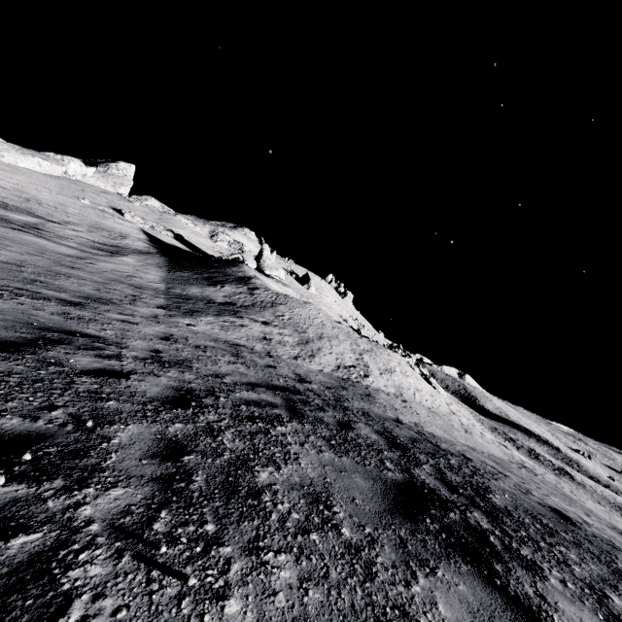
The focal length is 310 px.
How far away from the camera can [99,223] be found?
2681 cm

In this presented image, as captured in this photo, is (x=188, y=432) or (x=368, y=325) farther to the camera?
(x=368, y=325)

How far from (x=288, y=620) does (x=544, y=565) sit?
327 cm

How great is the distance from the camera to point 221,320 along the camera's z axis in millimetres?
12539

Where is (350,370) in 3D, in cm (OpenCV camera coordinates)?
(187, 284, 1480)

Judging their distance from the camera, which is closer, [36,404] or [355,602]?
[355,602]

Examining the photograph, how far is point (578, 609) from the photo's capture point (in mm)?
2652

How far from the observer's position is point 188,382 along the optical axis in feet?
16.6

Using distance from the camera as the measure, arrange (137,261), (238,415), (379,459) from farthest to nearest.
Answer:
(137,261) > (379,459) > (238,415)

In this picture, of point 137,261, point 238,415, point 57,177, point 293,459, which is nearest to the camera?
point 293,459

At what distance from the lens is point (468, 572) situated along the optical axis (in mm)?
2584

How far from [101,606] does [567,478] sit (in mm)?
74194

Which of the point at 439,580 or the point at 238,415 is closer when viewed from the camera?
the point at 439,580

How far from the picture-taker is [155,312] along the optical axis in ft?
33.8

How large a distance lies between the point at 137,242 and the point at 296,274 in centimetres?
3641

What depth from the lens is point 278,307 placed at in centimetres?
1919

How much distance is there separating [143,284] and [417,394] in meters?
15.1

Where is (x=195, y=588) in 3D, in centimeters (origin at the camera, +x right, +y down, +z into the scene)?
(-57, 138, 154)

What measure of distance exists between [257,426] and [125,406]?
1.62 meters

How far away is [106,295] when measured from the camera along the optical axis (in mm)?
9664

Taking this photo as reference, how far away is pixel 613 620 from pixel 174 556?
3790 mm

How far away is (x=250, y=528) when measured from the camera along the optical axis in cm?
213

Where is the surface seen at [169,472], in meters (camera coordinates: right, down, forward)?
(-1.10, 1.26, 2.42)
